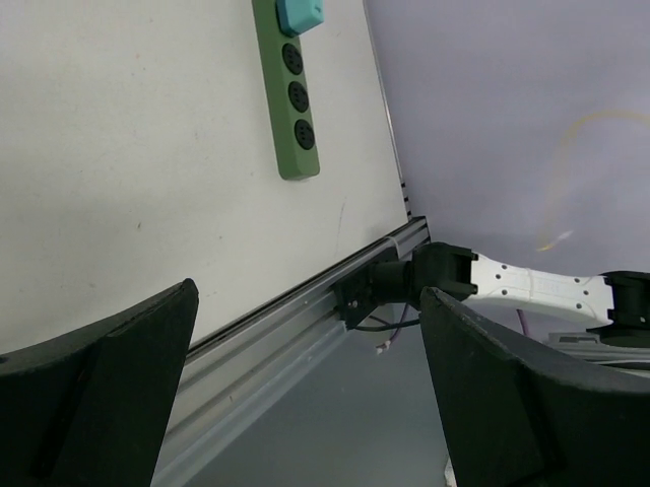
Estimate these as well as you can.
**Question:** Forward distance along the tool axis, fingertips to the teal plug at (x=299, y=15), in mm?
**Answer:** 388 millimetres.

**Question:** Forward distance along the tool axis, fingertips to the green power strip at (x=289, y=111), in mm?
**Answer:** 326 millimetres.

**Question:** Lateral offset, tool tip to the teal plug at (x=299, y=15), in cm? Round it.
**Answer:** 3 centimetres to the left.

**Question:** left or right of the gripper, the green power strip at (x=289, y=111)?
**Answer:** Left.

